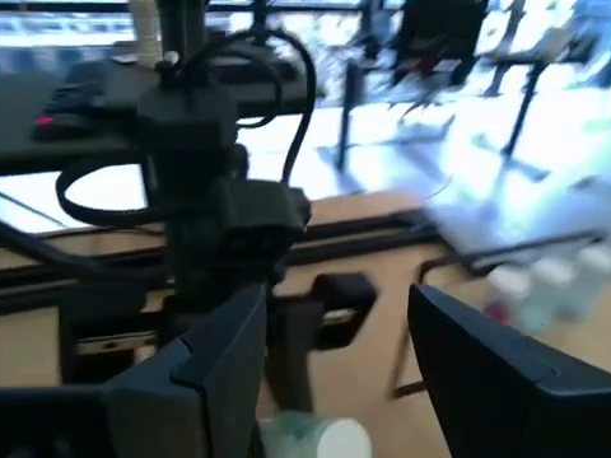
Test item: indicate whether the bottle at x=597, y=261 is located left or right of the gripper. right
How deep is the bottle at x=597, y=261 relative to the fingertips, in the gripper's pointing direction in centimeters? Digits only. 19.3
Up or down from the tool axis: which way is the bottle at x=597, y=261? down
